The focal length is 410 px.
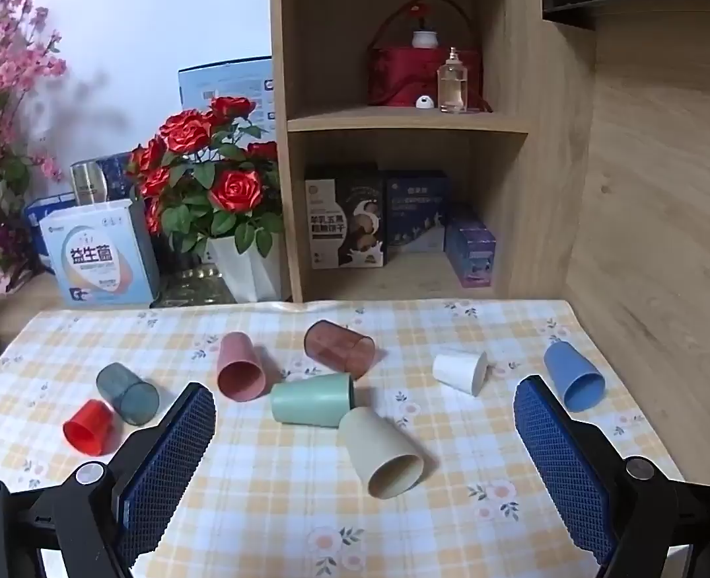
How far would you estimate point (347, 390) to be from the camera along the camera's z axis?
1.663 ft

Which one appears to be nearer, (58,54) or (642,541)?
(642,541)

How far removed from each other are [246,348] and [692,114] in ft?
2.357

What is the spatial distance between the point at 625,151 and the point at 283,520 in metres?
0.726

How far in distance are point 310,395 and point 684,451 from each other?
0.536 metres

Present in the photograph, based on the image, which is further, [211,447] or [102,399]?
[102,399]

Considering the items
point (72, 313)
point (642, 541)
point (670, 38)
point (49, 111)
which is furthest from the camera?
point (49, 111)

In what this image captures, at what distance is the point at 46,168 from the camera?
858 millimetres

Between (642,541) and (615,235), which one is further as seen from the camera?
(615,235)

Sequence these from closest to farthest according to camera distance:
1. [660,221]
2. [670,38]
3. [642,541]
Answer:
[642,541], [670,38], [660,221]

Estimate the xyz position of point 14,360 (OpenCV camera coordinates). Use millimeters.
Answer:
(-723, 155, 636)

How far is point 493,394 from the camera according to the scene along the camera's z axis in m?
0.581

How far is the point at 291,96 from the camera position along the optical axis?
66.4cm

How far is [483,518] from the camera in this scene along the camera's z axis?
0.402 metres

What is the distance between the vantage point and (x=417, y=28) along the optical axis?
77.9 cm

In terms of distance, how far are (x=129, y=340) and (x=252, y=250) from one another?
308 mm

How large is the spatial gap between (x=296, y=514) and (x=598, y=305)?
612mm

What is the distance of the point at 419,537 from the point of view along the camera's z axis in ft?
1.274

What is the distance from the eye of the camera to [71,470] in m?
0.437

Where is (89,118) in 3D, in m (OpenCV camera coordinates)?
(-0.765, -0.483, 0.919)

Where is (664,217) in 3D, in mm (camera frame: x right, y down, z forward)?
(445, -100, 458)

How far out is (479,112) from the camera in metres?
0.711

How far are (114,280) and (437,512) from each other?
0.837m
